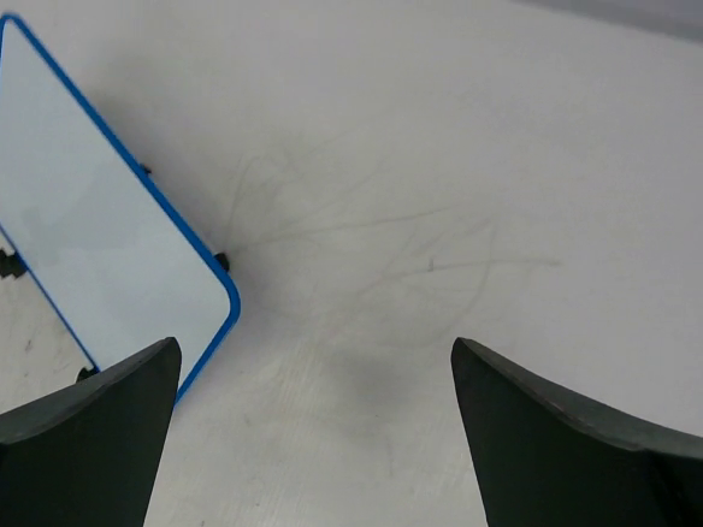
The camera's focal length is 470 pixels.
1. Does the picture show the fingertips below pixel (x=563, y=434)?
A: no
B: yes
A: no
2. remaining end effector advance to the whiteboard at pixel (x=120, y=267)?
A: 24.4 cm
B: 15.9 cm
B: 15.9 cm
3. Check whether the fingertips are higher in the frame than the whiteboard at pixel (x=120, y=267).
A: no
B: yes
A: no
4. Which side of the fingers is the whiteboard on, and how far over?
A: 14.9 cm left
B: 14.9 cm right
A: 14.9 cm left
